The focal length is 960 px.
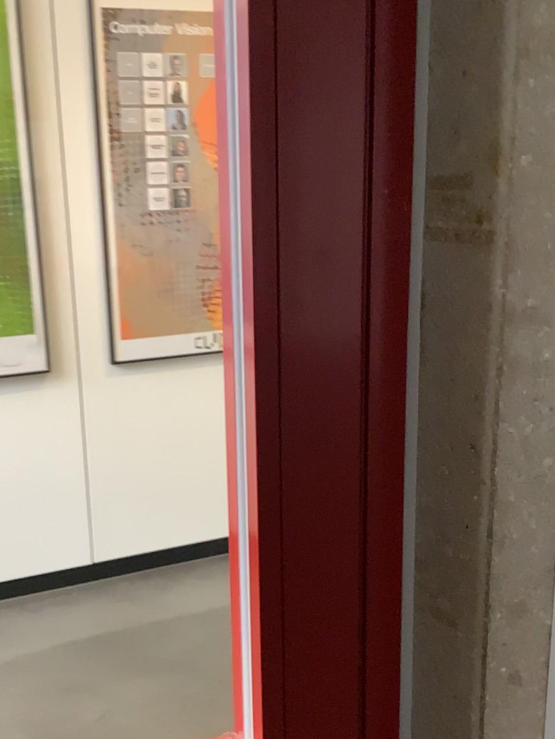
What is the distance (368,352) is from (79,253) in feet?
9.00

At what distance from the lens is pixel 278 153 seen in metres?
0.68

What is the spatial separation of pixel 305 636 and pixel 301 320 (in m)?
0.26

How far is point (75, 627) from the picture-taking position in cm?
330

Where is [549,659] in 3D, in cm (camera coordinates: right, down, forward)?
(23, 25, 83)

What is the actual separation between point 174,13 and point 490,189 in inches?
114

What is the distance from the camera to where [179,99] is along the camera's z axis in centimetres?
341

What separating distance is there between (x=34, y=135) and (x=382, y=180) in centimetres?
271

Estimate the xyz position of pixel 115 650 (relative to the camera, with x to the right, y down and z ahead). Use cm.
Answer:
(-54, 94, 315)

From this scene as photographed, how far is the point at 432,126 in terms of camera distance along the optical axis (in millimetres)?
725

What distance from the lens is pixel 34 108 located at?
10.4 feet

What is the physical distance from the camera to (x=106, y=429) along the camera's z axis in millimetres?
3543

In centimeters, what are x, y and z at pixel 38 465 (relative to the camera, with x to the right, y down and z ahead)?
(-87, 35, 346)

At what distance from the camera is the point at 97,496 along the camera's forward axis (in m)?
3.59

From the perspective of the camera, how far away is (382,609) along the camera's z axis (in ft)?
2.65

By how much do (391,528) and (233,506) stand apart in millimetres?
139

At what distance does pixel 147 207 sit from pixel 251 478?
9.30 ft

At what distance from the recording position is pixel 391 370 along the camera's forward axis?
0.76 meters
